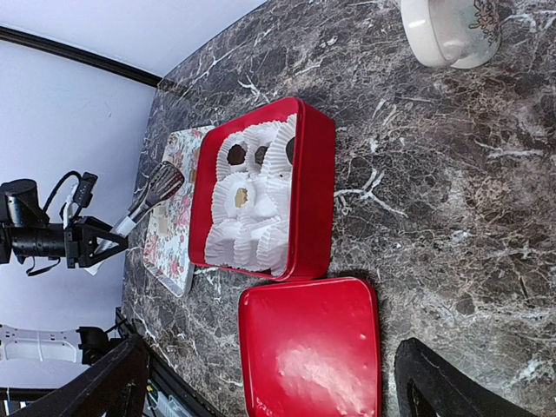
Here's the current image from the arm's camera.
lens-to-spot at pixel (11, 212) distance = 0.33 m
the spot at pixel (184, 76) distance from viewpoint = 0.67 m
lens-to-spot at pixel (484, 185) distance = 0.19 m
